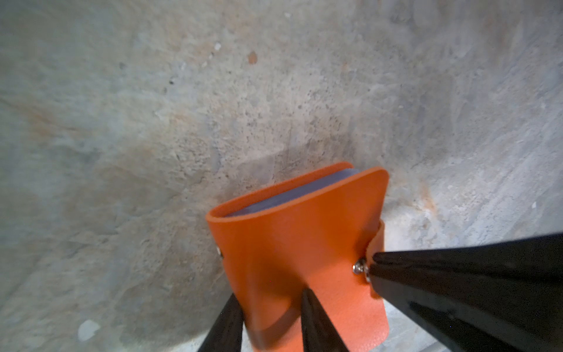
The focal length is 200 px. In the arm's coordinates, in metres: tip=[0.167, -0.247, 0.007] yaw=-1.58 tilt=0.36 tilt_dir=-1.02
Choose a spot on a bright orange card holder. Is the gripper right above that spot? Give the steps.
Bright orange card holder: pixel (298, 238)
Going straight down, the gripper lands at: (269, 301)
Gap right in the image ~ 0.009 m
Gap up in the image ~ 0.035 m
Image right, in the arm's axes = (cos(yaw), sin(yaw)) = (cos(-1.58), sin(-1.58)) = (-0.009, -1.000)
Image up, in the arm's axes = (-sin(yaw), cos(yaw)) = (1.000, -0.009)
Move = gap right * image right + gap up * image up = 0.009 * (-0.009, -1.000) + 0.035 * (1.000, -0.009) = (0.035, -0.009) m
Goal = tip + move = (0.167, -0.247) + (0.035, -0.009) = (0.202, -0.256) m
Length of the move = sqrt(0.035**2 + (-0.009)**2) = 0.036 m
Lined up (within 0.02 m)? 0.036 >= 0.02, so no
